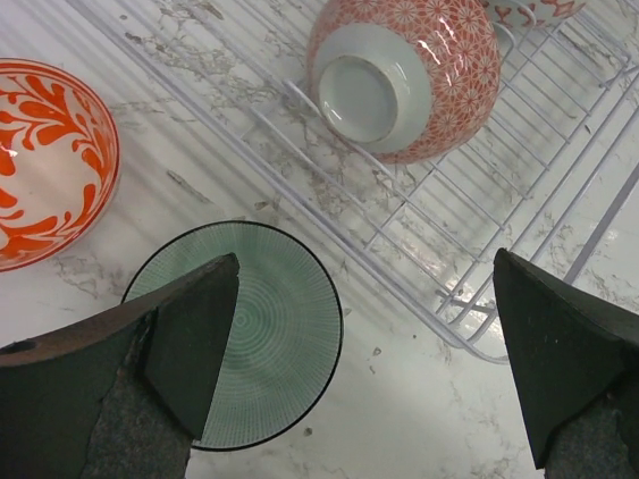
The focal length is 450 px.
[request] Were the orange floral bowl at pixel (59, 137) exchanged with an item placed at the very middle of the picture, in which direction, left or right, would the item be carried? Format: JSON
[reply] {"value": "left"}
[request] Say the orange floral bowl at pixel (59, 137) is blown leftward. Does it drift toward the edge or the middle of the image? Format: JSON
[reply] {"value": "the edge"}
